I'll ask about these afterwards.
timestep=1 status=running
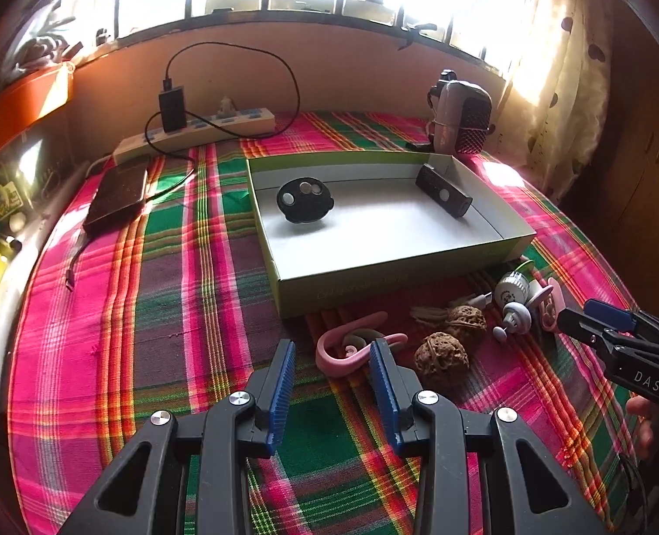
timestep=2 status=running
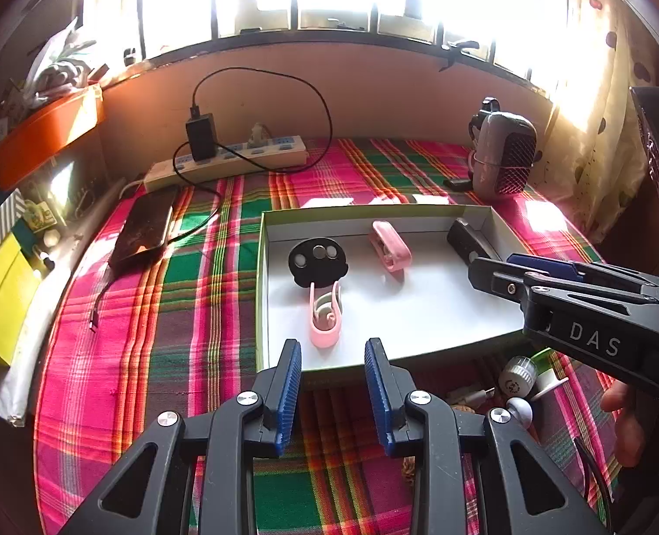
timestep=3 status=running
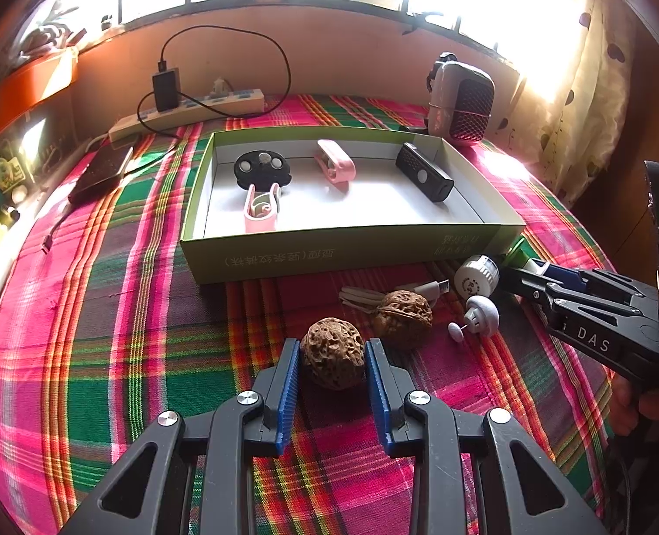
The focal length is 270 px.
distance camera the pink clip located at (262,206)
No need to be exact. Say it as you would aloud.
Eighteen centimetres.
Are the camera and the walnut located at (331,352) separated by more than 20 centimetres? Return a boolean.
False
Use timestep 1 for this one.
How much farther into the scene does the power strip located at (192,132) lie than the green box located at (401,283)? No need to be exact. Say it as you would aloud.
Fourteen centimetres.
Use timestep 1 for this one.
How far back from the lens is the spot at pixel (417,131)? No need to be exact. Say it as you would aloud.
Forty-six centimetres.
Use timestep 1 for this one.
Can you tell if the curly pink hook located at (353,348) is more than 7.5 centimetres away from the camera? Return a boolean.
True
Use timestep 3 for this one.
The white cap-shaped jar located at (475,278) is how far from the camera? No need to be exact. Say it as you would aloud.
Fifteen centimetres.
